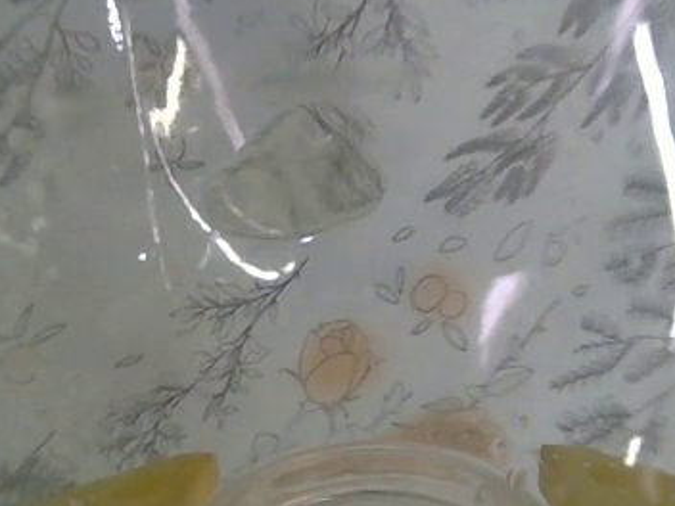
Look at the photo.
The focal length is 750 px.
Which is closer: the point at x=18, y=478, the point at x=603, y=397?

The point at x=18, y=478.

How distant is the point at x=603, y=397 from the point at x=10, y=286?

13.8 cm.

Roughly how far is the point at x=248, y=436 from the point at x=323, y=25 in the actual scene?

8.9 cm.

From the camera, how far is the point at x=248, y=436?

16.5 cm.

